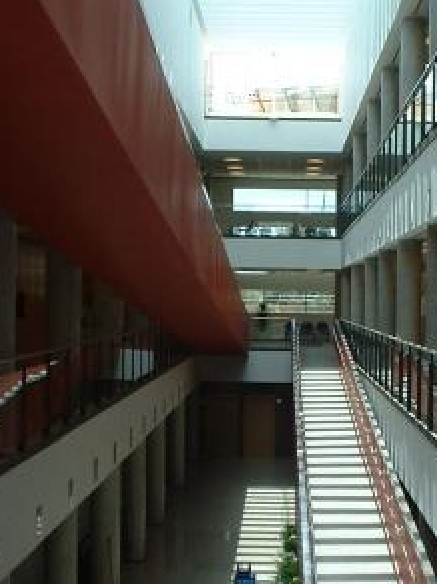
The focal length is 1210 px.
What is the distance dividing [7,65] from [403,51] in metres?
13.2

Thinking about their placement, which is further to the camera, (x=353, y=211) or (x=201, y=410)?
(x=201, y=410)

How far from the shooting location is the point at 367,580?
1060 centimetres

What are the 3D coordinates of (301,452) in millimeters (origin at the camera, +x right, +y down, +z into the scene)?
(1023, 1972, 14893)

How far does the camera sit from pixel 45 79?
6204mm

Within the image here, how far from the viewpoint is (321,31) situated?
34.8 meters

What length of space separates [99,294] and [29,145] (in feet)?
59.7

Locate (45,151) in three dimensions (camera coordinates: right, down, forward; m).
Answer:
(-1.10, -0.89, 7.82)

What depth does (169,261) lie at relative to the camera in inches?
506

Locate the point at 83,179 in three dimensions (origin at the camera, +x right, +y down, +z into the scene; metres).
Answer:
(-0.95, -0.79, 8.65)

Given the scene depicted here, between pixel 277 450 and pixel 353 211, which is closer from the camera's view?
pixel 353 211

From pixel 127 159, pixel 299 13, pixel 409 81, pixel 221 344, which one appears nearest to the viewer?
pixel 127 159

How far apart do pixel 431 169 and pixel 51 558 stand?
6723 mm

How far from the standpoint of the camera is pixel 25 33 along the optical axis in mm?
5518

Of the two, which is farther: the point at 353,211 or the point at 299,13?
the point at 299,13

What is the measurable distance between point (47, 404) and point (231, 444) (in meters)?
25.5

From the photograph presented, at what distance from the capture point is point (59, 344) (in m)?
18.3

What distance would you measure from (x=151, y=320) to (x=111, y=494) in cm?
313

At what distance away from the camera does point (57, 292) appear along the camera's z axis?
18401 mm

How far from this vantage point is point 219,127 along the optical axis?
3688 cm

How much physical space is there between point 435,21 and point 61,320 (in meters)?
7.33

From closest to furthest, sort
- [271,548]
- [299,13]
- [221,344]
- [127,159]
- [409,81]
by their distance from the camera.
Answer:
[127,159] → [409,81] → [271,548] → [221,344] → [299,13]

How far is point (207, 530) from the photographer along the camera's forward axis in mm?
23812
